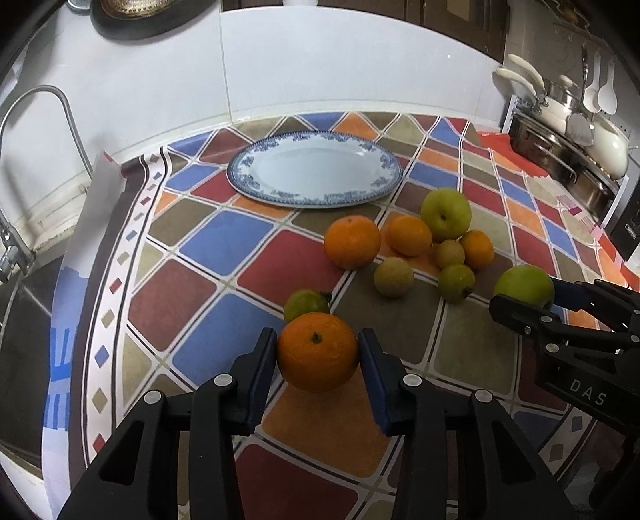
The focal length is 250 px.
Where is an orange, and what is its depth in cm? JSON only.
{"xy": [316, 345], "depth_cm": 9.8}
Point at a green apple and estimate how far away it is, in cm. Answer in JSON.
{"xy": [445, 212], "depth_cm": 18.1}
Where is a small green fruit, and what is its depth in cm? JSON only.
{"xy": [305, 300], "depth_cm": 14.1}
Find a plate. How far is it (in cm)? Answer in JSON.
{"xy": [294, 169], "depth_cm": 28.7}
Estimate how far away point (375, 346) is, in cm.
9.7
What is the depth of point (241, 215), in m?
0.231
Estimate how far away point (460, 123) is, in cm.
42.2
